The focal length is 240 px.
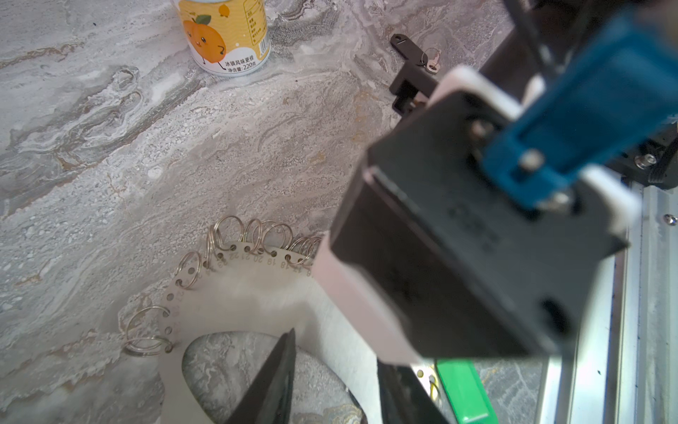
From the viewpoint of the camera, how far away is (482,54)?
0.868 feet

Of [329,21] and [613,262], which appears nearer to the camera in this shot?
[613,262]

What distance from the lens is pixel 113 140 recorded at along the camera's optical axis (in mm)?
189

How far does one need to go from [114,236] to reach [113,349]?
68mm

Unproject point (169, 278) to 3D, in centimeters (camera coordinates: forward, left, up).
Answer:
(15.9, 11.1, -4.4)

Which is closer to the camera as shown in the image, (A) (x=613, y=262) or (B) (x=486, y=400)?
(B) (x=486, y=400)

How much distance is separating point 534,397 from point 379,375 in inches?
5.61

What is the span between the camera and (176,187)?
181 millimetres

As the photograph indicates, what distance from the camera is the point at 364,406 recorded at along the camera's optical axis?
0.475ft

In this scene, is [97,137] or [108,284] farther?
[97,137]

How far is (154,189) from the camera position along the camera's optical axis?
179 millimetres

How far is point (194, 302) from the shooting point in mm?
155

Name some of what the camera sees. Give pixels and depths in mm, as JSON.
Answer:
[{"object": "black key", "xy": [408, 43], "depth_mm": 256}]

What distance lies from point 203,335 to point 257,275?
1.78 inches

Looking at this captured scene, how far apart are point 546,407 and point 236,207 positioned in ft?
0.804

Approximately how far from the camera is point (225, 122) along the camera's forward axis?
8.04 inches

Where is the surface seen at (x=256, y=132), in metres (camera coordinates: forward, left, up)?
(0.204, 0.068, 0.060)

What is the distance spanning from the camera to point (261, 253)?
0.170 m
